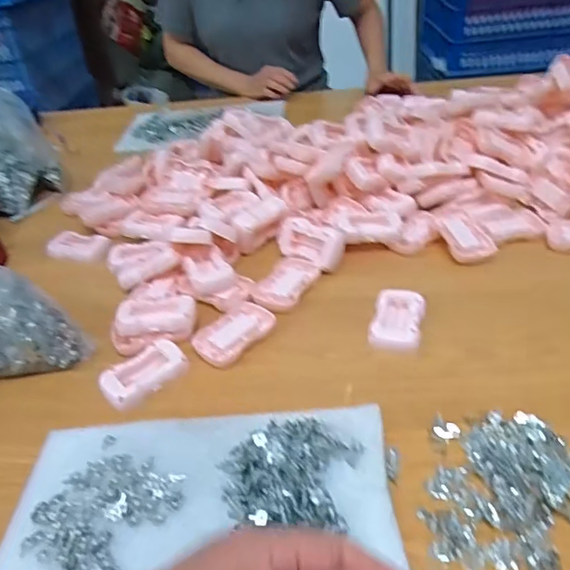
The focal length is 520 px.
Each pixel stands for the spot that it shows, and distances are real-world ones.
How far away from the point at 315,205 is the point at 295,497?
460 millimetres

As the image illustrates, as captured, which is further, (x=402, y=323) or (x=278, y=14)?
(x=278, y=14)

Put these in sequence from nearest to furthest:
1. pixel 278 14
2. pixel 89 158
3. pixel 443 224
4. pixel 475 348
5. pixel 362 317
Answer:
pixel 475 348 → pixel 362 317 → pixel 443 224 → pixel 89 158 → pixel 278 14

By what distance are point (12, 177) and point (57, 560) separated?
70.7 cm

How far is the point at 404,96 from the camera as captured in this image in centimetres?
112.7

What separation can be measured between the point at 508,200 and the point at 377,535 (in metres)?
0.52

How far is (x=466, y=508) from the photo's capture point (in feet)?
1.31

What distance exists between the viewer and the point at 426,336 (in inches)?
21.73

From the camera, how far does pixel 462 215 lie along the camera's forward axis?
2.273 ft

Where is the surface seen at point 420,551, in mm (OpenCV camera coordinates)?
(98, 193, 376)

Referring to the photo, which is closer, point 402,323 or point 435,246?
point 402,323

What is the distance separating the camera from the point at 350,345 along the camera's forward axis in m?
0.55

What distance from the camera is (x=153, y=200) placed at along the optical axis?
77.9cm

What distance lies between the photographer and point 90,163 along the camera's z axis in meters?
1.11

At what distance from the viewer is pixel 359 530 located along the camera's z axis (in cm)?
38.3

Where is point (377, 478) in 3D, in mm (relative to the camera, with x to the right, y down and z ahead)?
(74, 156, 419)

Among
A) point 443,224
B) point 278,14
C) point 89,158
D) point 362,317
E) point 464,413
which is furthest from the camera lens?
point 278,14

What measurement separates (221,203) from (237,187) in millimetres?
51

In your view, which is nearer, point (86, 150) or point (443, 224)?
point (443, 224)

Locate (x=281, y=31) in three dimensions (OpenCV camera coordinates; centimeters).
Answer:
(-0.8, -61.5, 126.5)

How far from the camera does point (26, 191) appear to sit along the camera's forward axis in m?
0.91

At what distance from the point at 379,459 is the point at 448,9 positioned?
247.3cm

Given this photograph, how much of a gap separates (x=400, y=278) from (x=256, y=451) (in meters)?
0.30
